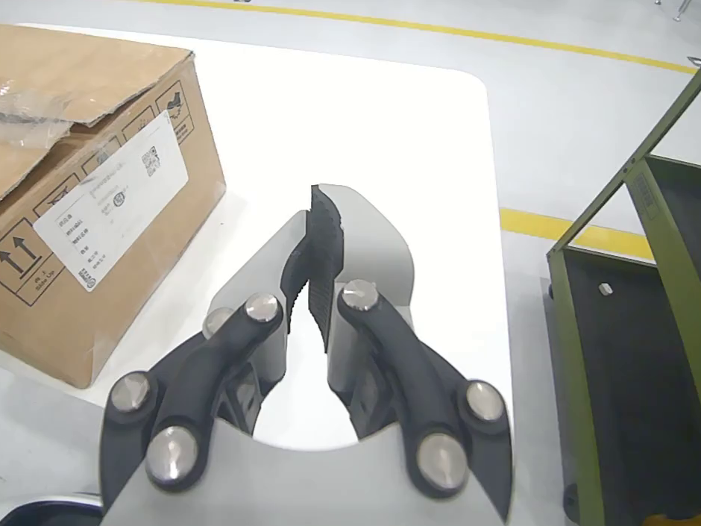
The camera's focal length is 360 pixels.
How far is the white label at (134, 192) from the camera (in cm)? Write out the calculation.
Actual span ≈ 12.8 cm
Edge pixels: (59, 259), (181, 151)
Apparent span = sqrt((181 - 59)^2 + (259 - 151)^2) = 163 px
Distance from the camera = focal length * actual span / apparent span = 360 * 12.8 / 163 = 28.3 cm
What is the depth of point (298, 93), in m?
0.55
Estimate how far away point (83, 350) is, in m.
0.27
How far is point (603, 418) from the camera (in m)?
0.67
